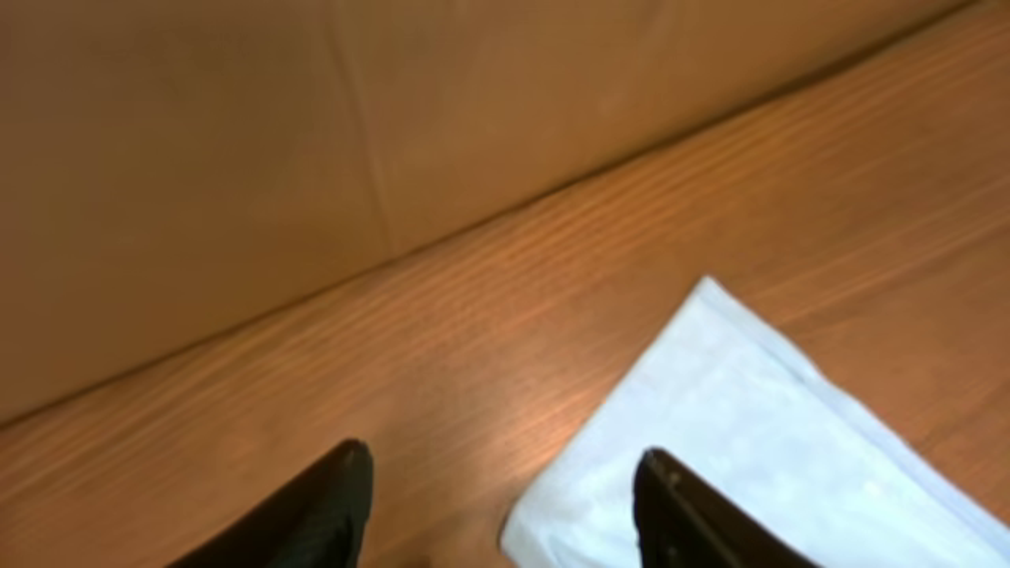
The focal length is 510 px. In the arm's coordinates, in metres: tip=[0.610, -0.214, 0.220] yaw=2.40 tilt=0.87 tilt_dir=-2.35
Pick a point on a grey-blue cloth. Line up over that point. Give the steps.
Grey-blue cloth: at (723, 399)
Going straight down, the gripper lands at: (487, 496)
Gap right in the image ≈ 0.149 m
Gap up in the image ≈ 0.058 m
Image right, in the arm's axes = (cos(yaw), sin(yaw)) = (cos(2.40), sin(2.40)) = (-0.737, 0.675)
Image up, in the arm's axes = (-sin(yaw), cos(yaw)) = (-0.675, -0.737)
Move = gap right × image right + gap up × image up = 0.149 × (-0.737, 0.675) + 0.058 × (-0.675, -0.737) = (-0.149, 0.058) m
Goal = tip + move = (0.610, -0.214) + (-0.149, 0.058) = (0.461, -0.156) m
Length of the move = √((-0.149)² + 0.058²) = 0.160 m
Already lined up (within 0.02 m)? 0.160 ≥ 0.02, so no
